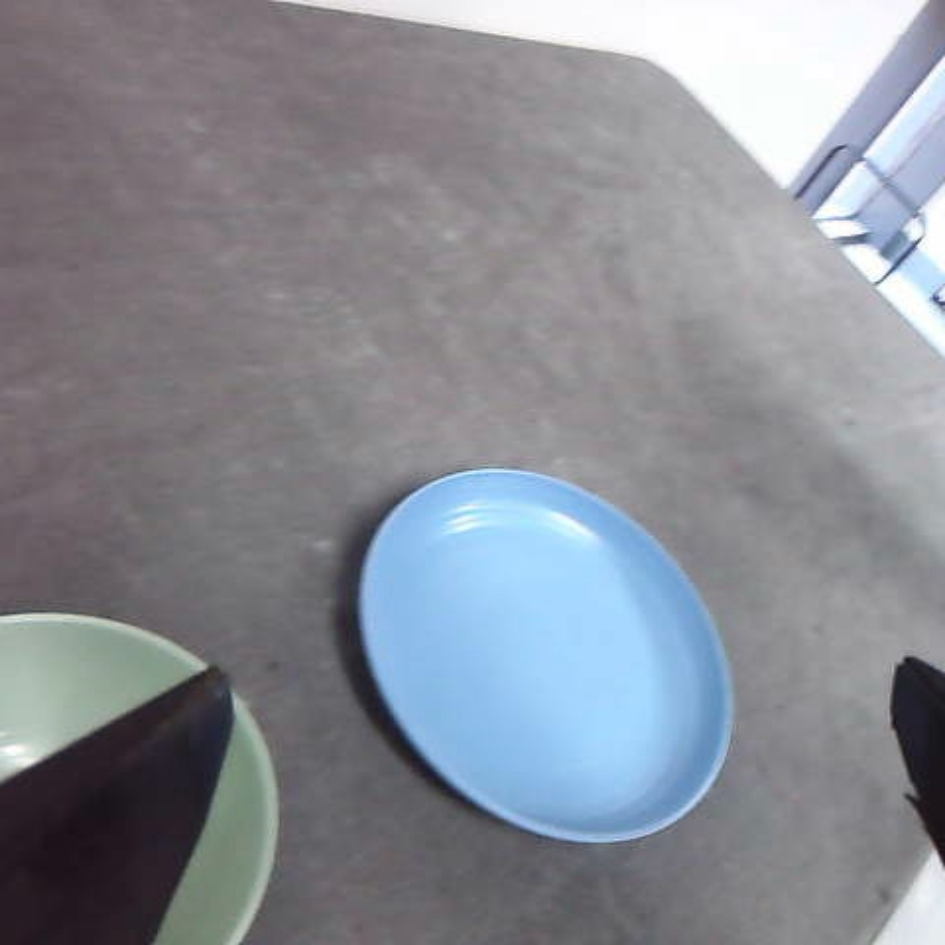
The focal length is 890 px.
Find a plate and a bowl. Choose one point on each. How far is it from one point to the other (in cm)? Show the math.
Plate: pixel (546, 652), depth: about 45.2 cm
Bowl: pixel (69, 682), depth: about 31.0 cm
Offset across the image: about 16.2 cm
Depth offset = 45.2 - 31.0 = 14.2 cm
Straight-line distance = sqrt(offset across the image^2 + depth offset^2) = sqrt(16.2^2 + 14.2^2) = 21.5 cm
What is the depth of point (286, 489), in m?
0.445
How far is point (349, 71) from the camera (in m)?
0.739
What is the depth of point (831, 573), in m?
0.629
